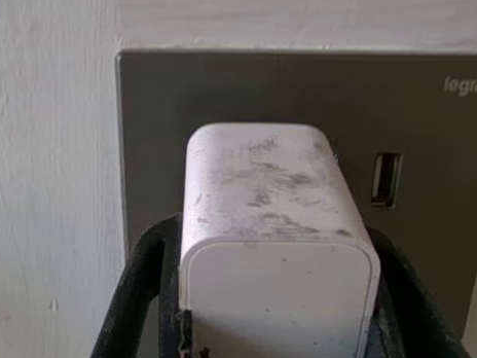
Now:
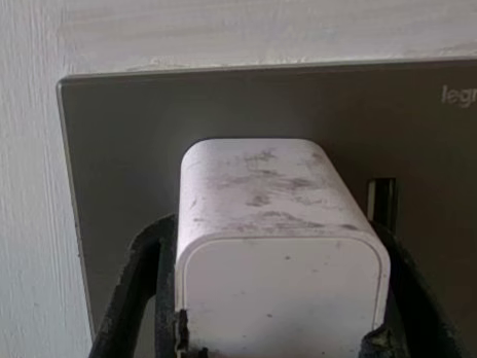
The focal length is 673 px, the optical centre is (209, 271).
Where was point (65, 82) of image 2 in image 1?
[124, 55]
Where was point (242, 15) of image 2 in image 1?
[277, 5]
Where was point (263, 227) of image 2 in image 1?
moved
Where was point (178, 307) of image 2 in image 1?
on the gripper
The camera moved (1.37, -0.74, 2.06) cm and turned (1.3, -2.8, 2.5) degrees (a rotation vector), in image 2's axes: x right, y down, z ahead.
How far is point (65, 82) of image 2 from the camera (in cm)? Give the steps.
In image 1: (124, 55)
Lens distortion: small
Without the rotation = (124, 55) rotated by (-1.3, 2.8, -2.5) degrees = (149, 76)
Shift in x = 149 - 65 = 84 px
Pixels from centre = 149 - 209 = -60 px
Depth = (focal length · move right - pixels from centre · move ahead) / shift = (673 · 1.37 - (-60) · 2.06) / 84 = (922.01 - (-123.6)) / 84 = 1045.61 / 84 = 12.4 cm
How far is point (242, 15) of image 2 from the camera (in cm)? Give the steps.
In image 1: (277, 5)
Lens distortion: small
Without the rotation = (277, 5) rotated by (-1.3, 2.8, -2.5) degrees = (298, 18)
Shift in x = 298 - 242 = 56 px
Pixels from centre = 298 - 209 = 89 px
Depth = (focal length · move right - pixels from centre · move ahead) / shift = (673 · 1.37 - 89 · 2.06) / 56 = (922.01 - 183.34) / 56 = 738.67 / 56 = 13.2 cm
